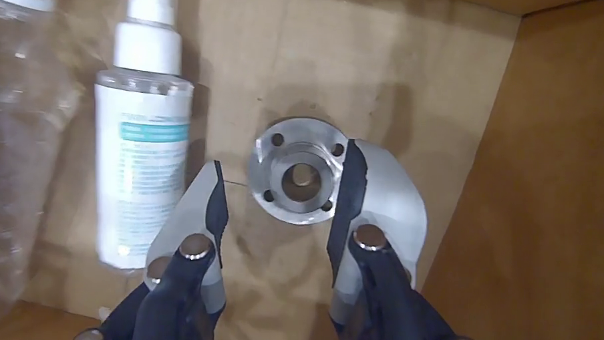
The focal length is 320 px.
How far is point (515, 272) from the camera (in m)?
0.118
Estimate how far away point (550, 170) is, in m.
0.112
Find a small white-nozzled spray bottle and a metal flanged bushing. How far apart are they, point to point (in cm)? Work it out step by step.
Small white-nozzled spray bottle: pixel (141, 96), depth ≈ 13.0 cm
Metal flanged bushing: pixel (296, 159), depth ≈ 15.9 cm
Offset in the image plane ≈ 6.8 cm
Depth offset = 15.9 - 13.0 = 2.9 cm
Straight-line distance = √(offset in the image plane² + depth offset²) = √(6.8² + 2.9²) = 7.4 cm
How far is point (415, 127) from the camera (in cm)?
15.6
